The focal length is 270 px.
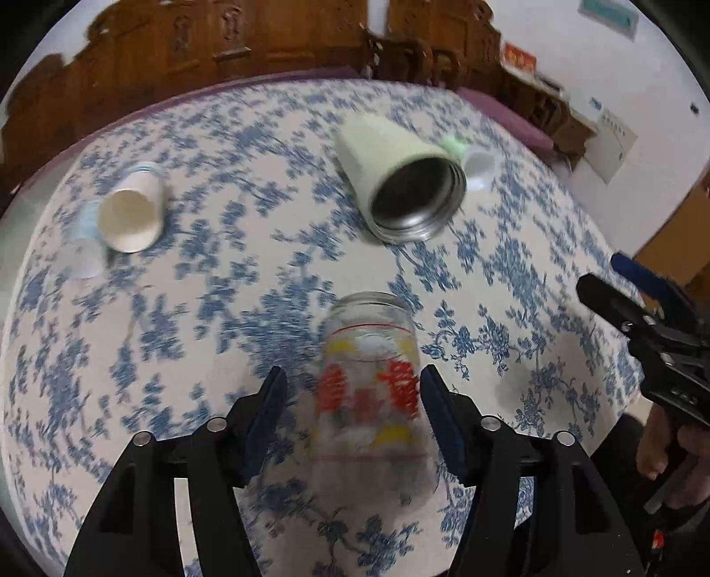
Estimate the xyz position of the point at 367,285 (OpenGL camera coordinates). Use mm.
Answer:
(10, 13, -214)

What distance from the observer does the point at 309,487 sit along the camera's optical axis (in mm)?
138

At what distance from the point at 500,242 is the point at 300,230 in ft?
0.691

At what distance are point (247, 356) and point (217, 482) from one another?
0.433 feet

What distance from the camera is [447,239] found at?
251mm

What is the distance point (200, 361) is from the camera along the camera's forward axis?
16.6 cm

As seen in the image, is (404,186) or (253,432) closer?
(253,432)

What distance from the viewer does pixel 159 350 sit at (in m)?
0.164

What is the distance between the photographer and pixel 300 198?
0.838ft

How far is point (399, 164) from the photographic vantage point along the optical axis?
0.166 m

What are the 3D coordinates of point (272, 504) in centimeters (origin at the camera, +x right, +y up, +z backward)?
(-5.0, -12.5, -12.8)

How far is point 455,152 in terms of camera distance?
0.270 meters

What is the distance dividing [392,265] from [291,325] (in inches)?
3.84

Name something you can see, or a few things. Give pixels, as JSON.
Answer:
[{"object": "clear glass cup", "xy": [371, 391]}]

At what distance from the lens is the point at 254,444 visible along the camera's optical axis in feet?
0.234

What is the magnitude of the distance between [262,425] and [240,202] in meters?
0.234

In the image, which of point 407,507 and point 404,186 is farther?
point 404,186

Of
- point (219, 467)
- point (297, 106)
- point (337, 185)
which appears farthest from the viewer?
point (297, 106)
